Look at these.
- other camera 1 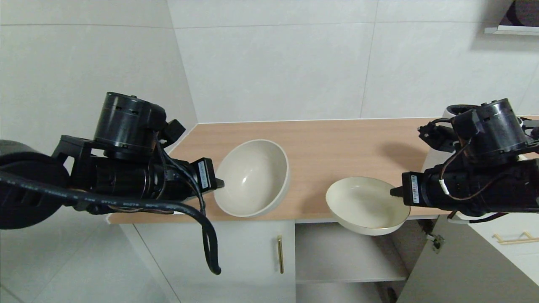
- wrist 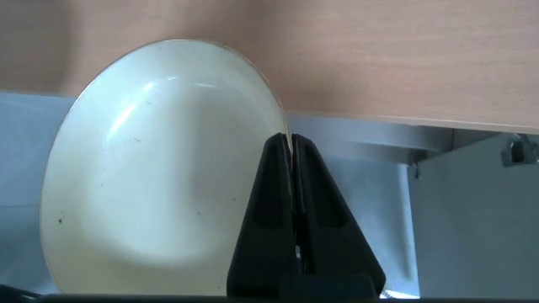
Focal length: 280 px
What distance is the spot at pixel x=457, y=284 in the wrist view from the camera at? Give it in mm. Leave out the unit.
449
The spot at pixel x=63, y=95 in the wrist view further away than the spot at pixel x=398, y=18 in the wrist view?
yes
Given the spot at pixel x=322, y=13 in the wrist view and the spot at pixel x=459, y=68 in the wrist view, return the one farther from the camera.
spot at pixel x=322, y=13 in the wrist view
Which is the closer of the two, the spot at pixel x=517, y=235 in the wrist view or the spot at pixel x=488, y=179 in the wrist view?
spot at pixel x=517, y=235 in the wrist view
